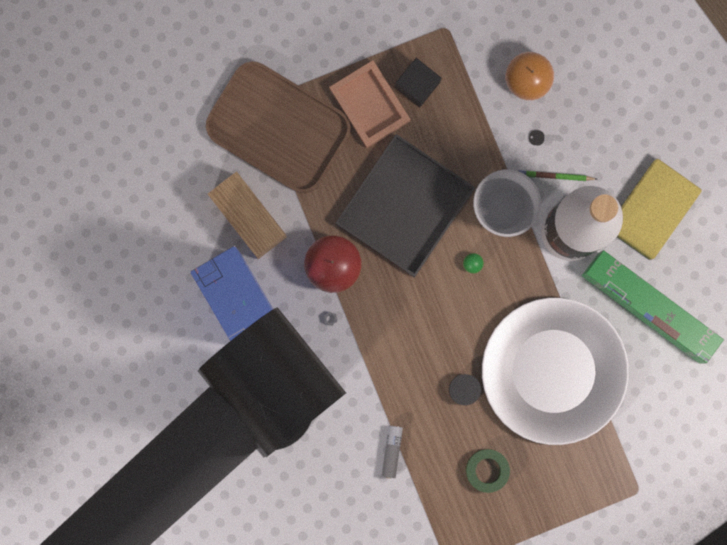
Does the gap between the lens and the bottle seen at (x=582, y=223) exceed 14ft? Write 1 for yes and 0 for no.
0
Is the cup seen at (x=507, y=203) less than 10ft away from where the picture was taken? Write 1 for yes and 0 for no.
1
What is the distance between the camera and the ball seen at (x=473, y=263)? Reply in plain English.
The ball seen at (x=473, y=263) is at a depth of 7.4ft.
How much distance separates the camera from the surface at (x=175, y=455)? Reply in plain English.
As far as I can tell, the surface at (x=175, y=455) is 4.9ft from the camera.
